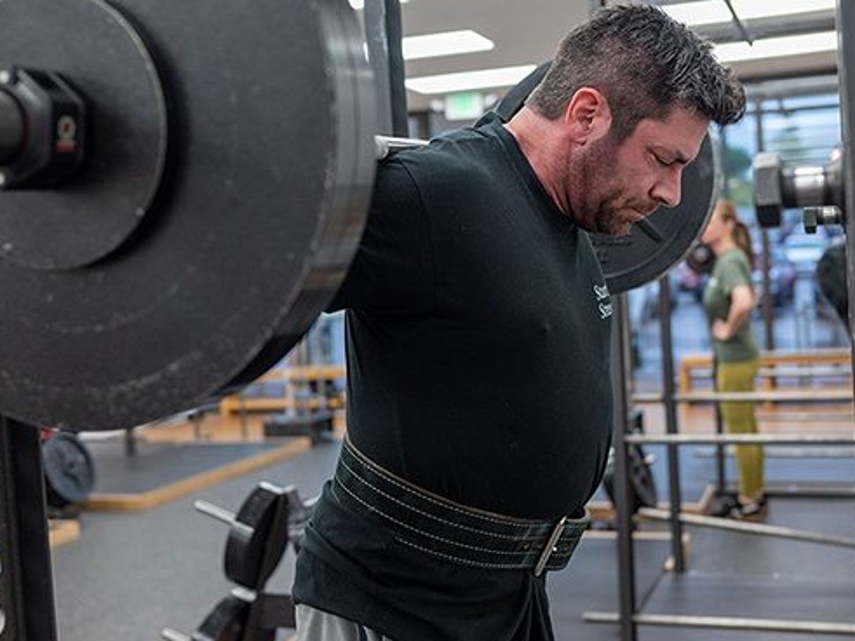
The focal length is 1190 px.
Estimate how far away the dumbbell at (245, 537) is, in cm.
284.6
